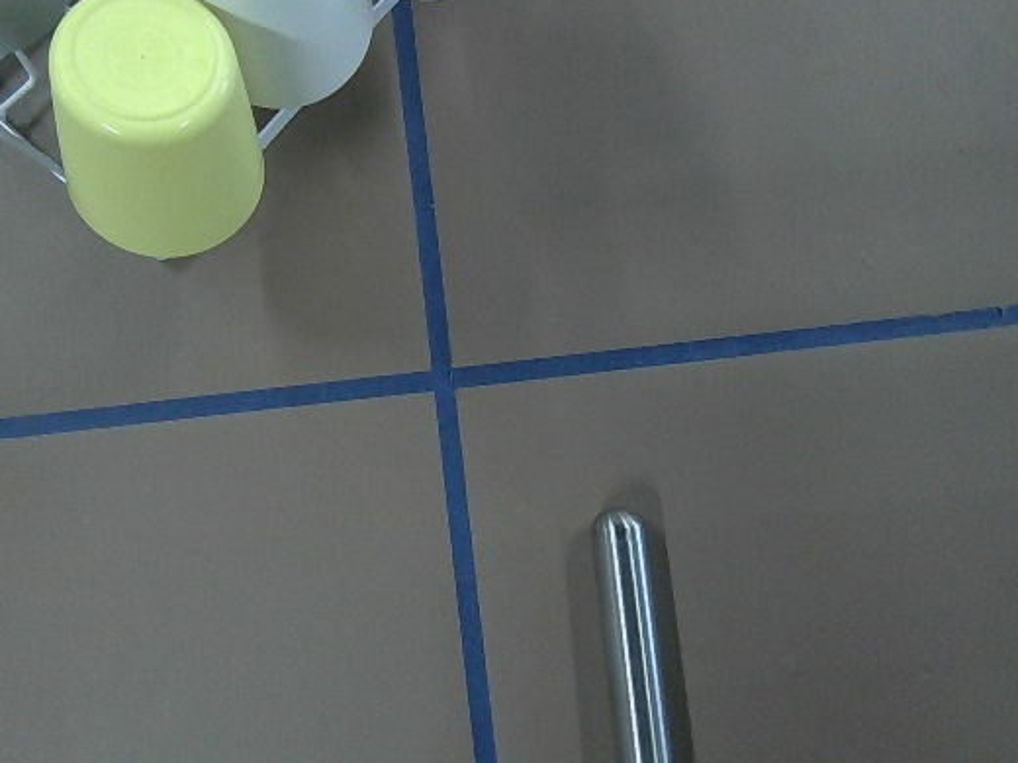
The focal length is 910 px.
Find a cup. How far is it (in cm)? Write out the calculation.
Pixel: (161, 155)
Opposite edges: (62, 143), (246, 97)
Size in the image = √((246 − 62)² + (143 − 97)²) = 190 px
Physical size ≈ 6.2 cm
Distance from the camera = focal length × physical size / size in the image = 910 × 6.2 / 190 = 29.7 cm
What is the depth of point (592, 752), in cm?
41.6
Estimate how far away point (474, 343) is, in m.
0.432
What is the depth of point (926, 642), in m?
0.417
